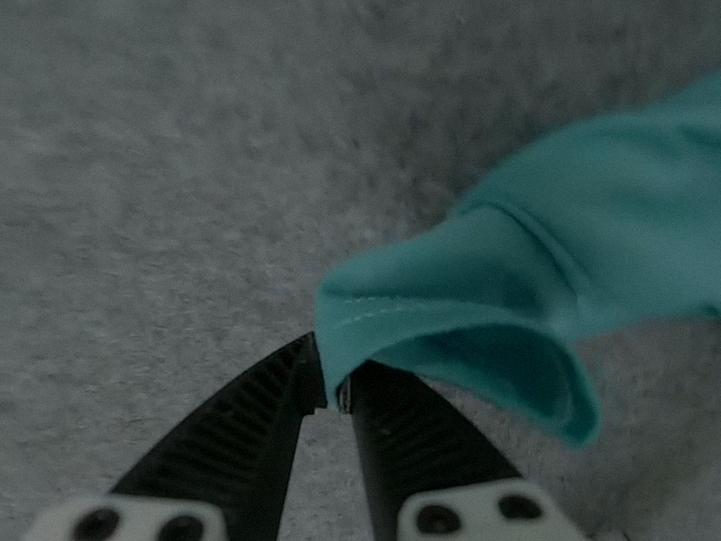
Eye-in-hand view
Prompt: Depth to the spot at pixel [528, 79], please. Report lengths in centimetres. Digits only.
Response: 14.9

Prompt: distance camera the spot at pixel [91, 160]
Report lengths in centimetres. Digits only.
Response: 15.2

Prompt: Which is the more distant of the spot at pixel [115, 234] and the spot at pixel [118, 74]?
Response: spot at pixel [115, 234]

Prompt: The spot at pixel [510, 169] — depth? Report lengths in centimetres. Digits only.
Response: 15.5

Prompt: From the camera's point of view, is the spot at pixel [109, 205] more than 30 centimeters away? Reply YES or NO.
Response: NO.

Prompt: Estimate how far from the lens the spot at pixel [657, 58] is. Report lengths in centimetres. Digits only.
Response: 14.8

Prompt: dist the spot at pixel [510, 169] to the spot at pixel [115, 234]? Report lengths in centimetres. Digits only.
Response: 12.5

